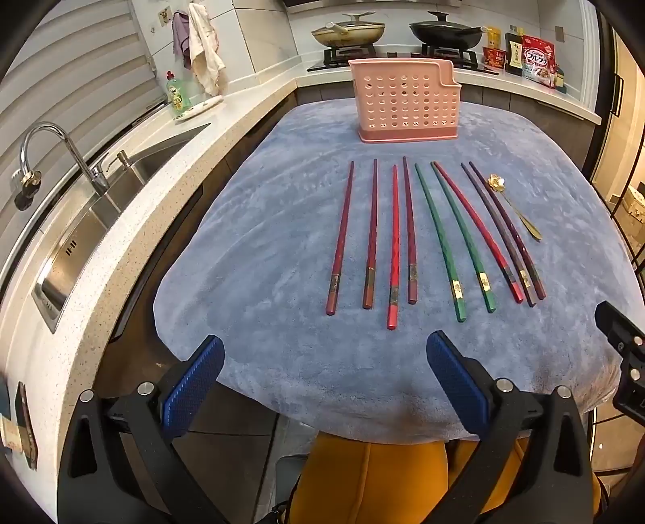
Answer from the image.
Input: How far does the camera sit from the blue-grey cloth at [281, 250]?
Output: roughly 10.7 in
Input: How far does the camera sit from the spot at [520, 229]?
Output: roughly 9.1 in
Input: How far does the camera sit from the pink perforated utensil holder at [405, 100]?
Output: roughly 12.7 in
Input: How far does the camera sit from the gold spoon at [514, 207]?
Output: roughly 9.9 in
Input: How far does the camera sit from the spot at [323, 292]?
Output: roughly 9.1 in
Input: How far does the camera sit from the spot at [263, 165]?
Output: roughly 15.9 in
